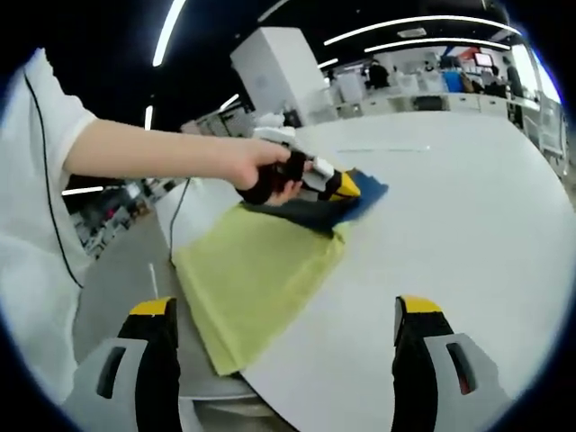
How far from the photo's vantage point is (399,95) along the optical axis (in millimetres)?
1648

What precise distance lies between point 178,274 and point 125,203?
20.617 ft

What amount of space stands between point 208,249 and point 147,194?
6222 mm

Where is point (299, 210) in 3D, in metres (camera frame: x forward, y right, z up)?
(0.363, 0.028, 0.012)

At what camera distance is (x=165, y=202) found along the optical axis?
1.255m

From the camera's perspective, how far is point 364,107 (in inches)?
79.58

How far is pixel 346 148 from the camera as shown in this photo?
57.2 centimetres

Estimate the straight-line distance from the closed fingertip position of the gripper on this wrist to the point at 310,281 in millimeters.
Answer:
97

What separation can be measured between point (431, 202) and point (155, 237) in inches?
34.67

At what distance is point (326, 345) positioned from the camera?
149mm

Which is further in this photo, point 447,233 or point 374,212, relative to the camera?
point 374,212

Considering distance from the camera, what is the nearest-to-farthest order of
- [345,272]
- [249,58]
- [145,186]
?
1. [345,272]
2. [249,58]
3. [145,186]

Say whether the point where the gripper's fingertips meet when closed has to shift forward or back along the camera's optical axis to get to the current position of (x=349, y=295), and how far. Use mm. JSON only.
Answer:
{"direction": "forward", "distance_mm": 58}

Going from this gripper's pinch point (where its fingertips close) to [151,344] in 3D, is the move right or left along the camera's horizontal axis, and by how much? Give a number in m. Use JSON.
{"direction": "left", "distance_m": 0.068}

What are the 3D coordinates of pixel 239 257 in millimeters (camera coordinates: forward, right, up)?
(321, -77, -72)

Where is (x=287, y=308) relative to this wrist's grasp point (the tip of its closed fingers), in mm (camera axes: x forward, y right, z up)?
(73, -8, -50)

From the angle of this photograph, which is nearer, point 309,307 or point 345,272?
point 309,307

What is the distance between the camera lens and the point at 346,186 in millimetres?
273

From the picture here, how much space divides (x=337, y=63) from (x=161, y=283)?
676.1 cm

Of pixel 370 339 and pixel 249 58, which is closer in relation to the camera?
pixel 370 339

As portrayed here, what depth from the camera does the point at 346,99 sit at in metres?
2.169

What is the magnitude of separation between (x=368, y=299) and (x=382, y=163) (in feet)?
1.126

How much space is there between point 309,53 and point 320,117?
4.619ft

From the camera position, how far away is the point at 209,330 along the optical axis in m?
0.207

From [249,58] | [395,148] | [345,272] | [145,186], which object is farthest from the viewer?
[145,186]

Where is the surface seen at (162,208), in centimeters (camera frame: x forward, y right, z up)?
(109.7, -81.6, 5.3)

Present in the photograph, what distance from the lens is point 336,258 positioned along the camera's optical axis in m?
0.234
